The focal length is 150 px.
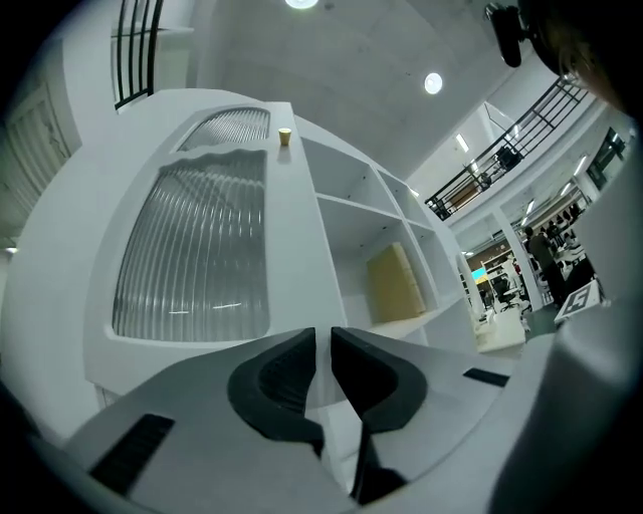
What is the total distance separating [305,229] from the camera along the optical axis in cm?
14.3

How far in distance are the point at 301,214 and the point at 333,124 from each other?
13.194ft

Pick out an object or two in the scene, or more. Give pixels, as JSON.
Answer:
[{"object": "door", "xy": [196, 252]}]

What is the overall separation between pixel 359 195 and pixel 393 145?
4.170m

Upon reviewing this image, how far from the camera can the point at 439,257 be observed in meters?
0.607

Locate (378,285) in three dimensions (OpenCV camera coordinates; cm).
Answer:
(20.1, 10.5, 51.6)

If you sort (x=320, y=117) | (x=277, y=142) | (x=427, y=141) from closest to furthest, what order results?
(x=277, y=142)
(x=320, y=117)
(x=427, y=141)

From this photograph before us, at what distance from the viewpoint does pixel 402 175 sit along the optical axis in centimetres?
419.8

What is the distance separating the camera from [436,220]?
176.3 cm

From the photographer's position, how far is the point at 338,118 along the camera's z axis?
2718 millimetres

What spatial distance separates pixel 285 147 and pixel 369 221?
13.83 inches

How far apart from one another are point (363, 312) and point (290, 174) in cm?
51.8

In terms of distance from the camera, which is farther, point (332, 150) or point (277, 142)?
point (332, 150)

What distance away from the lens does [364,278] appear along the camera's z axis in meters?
0.611

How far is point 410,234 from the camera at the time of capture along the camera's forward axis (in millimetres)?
477

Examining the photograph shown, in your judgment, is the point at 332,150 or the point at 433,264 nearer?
the point at 332,150

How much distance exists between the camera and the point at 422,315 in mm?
348

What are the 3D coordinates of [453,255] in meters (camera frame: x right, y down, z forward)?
(1.444, -0.007, 1.356)
